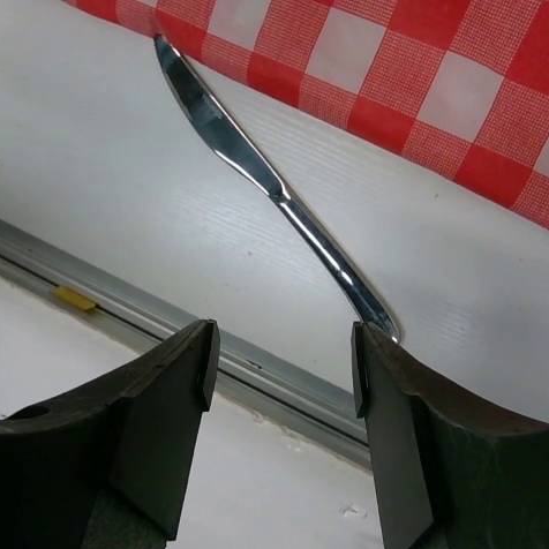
1. Suppose you drive the end effector forward by 0.3m. Would you still come up short of the shiny metal utensil? (yes/no)
no
2. L/R offset to the cloth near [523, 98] from the tips, in metres? Answer in a sentence.
Seen from the wrist camera, the cloth is offset from the fingertips by 0.103m to the right.
3. How big is the sideways gap from the hand to the shiny metal utensil, and which way, in metres? Answer in a sentence.
Centering the tool tip on the shiny metal utensil calls for a sideways translation of 0.040m to the left.
4. Compute the distance along the gripper's forward axis from the finger tips to the cloth. [metres] Answer in a sentence.
The cloth lies ahead of the gripper tips, along the gripper axis, by 0.105m.
